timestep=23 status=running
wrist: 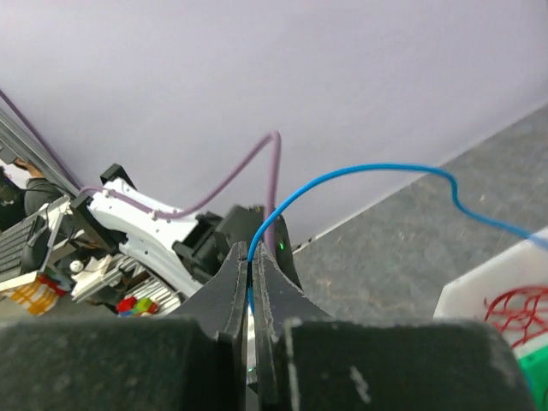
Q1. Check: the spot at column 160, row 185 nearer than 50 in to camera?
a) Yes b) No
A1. a)

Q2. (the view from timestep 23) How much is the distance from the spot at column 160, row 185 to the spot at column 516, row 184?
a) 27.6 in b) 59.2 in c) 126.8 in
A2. a)

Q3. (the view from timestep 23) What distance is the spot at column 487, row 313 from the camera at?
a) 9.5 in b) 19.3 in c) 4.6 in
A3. b)

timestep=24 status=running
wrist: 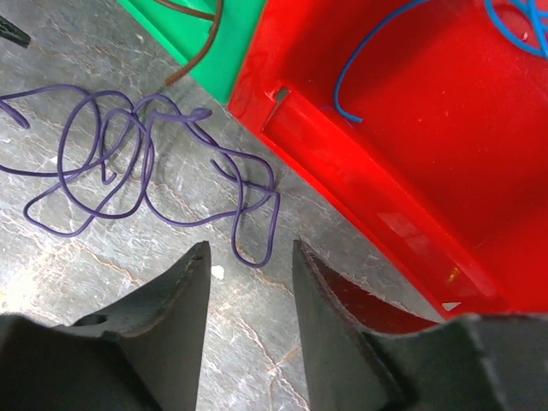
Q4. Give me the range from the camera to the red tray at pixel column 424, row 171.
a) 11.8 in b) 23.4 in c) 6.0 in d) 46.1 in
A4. c)

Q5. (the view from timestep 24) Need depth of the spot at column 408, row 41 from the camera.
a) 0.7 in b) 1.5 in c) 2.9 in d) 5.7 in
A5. d)

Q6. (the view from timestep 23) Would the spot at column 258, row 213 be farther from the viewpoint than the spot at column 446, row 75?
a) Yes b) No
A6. b)

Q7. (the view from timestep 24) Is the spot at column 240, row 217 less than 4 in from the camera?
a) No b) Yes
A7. a)

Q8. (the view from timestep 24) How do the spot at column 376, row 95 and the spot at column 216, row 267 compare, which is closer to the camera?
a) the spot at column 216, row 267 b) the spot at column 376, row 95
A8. b)

